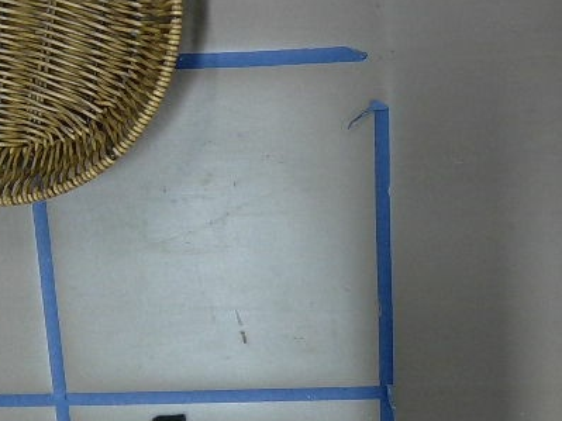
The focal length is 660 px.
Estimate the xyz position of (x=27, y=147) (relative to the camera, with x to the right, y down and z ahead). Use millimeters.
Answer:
(-167, -42, 448)

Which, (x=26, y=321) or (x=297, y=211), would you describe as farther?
(x=26, y=321)

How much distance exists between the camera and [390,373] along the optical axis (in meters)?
0.459

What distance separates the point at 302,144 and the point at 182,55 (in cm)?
9.6

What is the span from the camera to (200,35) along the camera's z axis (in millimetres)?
432

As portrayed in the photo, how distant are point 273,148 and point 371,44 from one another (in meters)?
0.092

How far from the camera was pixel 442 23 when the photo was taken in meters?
0.414

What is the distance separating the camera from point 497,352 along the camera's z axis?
1.473ft

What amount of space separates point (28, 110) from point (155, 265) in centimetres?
13.1

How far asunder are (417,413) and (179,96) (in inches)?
10.82

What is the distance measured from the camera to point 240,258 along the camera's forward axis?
455mm

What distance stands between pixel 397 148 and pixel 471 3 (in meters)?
0.102

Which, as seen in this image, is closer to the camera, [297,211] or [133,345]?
[297,211]

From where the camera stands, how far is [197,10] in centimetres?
42.9

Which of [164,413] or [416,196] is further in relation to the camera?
[164,413]

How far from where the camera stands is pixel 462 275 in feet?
1.449

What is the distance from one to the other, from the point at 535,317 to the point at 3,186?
362 millimetres

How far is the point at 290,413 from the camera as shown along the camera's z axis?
1.547 ft

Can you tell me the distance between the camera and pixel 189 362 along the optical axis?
472 mm

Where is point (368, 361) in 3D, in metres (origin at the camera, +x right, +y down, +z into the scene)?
(0.061, 0.106, 0.459)

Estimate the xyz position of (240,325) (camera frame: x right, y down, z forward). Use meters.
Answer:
(-0.028, 0.081, 0.464)
